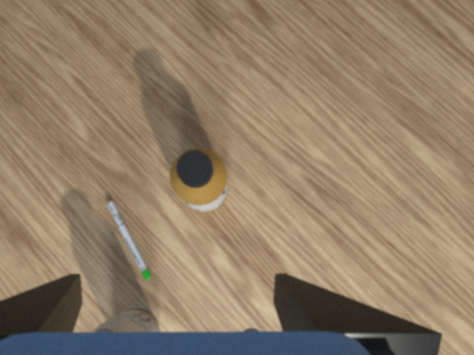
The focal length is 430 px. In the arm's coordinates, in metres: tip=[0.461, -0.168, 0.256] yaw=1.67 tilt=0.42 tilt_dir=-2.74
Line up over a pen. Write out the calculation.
Pen: at (128, 239)
Spot straight below the gripper: (216, 265)
Offset right in the image ≈ -0.095 m
Offset up in the image ≈ 0.028 m
Image right, in the arm's axes = (cos(yaw), sin(yaw)) = (cos(1.67), sin(1.67)) = (-0.099, 0.995)
Image up, in the arm's axes = (-sin(yaw), cos(yaw)) = (-0.995, -0.099)
Move = offset right · image right + offset up · image up = -0.095 · (-0.099, 0.995) + 0.028 · (-0.995, -0.099) = (-0.018, -0.097) m
Goal = tip + move = (0.461, -0.168) + (-0.018, -0.097) = (0.443, -0.265) m
Distance to move = √((-0.018)² + (-0.097)²) = 0.099 m
Lined up before moving (within 0.02 m)? 0.099 ≥ 0.02, so no
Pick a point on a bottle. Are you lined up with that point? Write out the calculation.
Bottle: at (200, 179)
Spot straight below the gripper: (216, 265)
Offset right in the image ≈ -0.008 m
Offset up in the image ≈ 0.072 m
Image right, in the arm's axes = (cos(yaw), sin(yaw)) = (cos(1.67), sin(1.67)) = (-0.099, 0.995)
Image up, in the arm's axes = (-sin(yaw), cos(yaw)) = (-0.995, -0.099)
Move = offset right · image right + offset up · image up = -0.008 · (-0.099, 0.995) + 0.072 · (-0.995, -0.099) = (-0.071, -0.015) m
Goal = tip + move = (0.461, -0.168) + (-0.071, -0.015) = (0.390, -0.183) m
Distance to move = √((-0.071)² + (-0.015)²) = 0.073 m
Lined up (within 0.02 m)? 0.073 ≥ 0.02, so no
